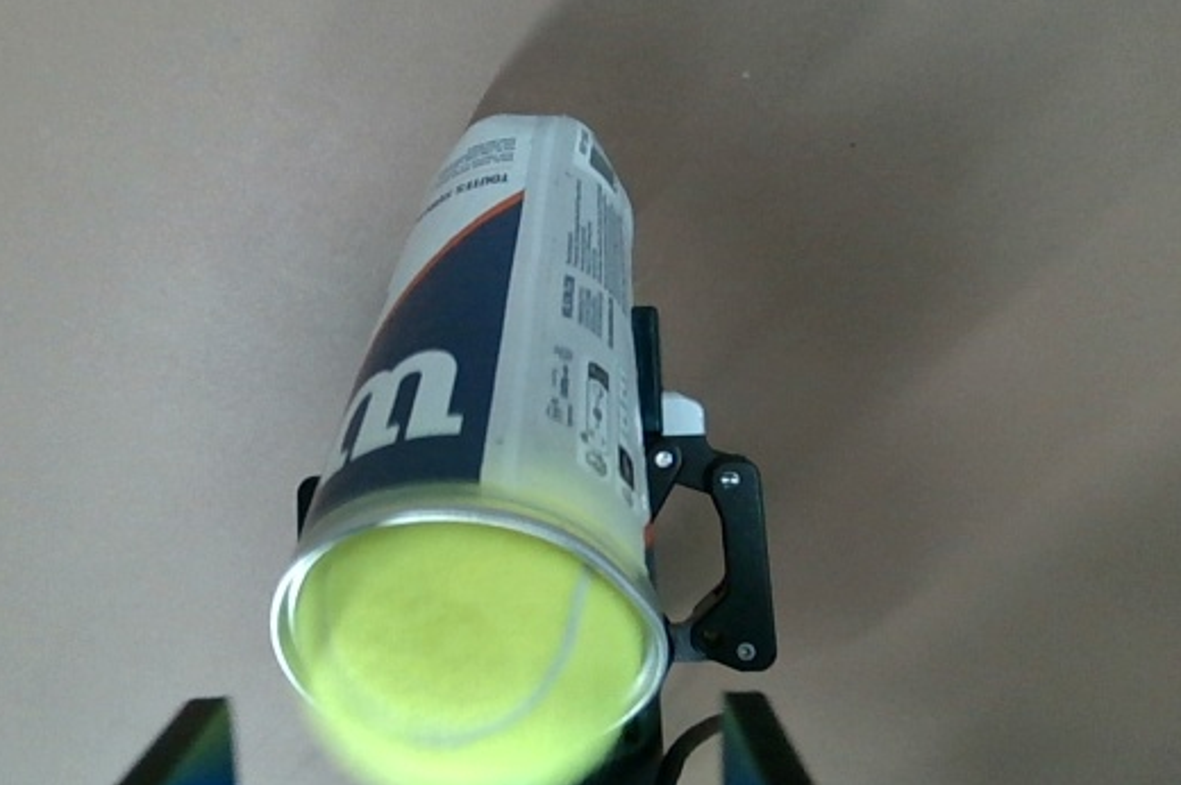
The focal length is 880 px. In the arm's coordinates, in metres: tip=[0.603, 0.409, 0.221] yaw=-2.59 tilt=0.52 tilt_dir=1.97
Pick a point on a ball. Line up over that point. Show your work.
Ball: at (468, 674)
Going straight down, the gripper lands at: (482, 691)
Offset right in the image ≈ -0.003 m
Offset up in the image ≈ 0.002 m
Image right, in the arm's axes = (cos(yaw), sin(yaw)) = (cos(-2.59), sin(-2.59)) = (-0.852, -0.524)
Image up, in the arm's axes = (-sin(yaw), cos(yaw)) = (0.524, -0.852)
Move = offset right × image right + offset up × image up = -0.003 × (-0.852, -0.524) + 0.002 × (0.524, -0.852) = (0.004, 0.000) m
Target = tip + move = (0.603, 0.409) + (0.004, 0.000) = (0.607, 0.409) m
Length of the move = √(0.004² + 0.000²) = 0.004 m
Already lined up (within 0.02 m)? 0.004 < 0.02, so yes
